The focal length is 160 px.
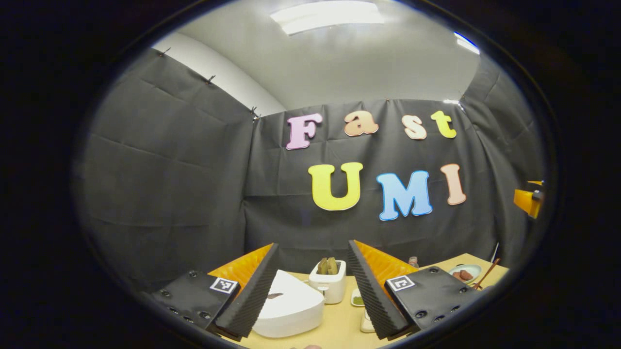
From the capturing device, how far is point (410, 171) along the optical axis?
0.86 m

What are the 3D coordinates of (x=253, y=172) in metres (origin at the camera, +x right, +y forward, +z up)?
(-0.488, 1.202, 0.041)

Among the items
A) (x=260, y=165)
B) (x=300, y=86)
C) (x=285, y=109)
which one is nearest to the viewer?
(x=260, y=165)

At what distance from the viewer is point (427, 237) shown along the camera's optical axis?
2.244 ft

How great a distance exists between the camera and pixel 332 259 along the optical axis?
0.60 m

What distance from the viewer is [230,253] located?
850 millimetres

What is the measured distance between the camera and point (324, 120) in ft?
3.87

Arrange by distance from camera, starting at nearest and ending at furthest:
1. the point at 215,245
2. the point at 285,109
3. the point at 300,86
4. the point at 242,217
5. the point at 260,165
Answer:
the point at 215,245, the point at 242,217, the point at 260,165, the point at 300,86, the point at 285,109

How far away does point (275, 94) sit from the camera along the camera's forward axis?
10.080 feet

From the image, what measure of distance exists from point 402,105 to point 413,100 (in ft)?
0.54

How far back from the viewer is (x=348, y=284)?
0.61m

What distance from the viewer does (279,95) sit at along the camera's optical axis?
311.4 cm

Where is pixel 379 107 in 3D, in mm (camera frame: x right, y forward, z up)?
(553, 1072, 651)

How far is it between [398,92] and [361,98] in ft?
2.75

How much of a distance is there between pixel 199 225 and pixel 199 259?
258 millimetres

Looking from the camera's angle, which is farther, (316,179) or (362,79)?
(362,79)

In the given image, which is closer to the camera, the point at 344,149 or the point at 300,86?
the point at 344,149

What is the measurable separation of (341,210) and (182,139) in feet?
3.69

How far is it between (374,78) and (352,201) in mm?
2669

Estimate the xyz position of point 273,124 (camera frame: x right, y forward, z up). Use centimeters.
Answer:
(-36.2, 134.0, 55.7)

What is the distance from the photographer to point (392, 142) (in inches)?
37.46

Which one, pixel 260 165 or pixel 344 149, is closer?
pixel 344 149

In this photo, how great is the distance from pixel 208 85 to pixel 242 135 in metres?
0.64
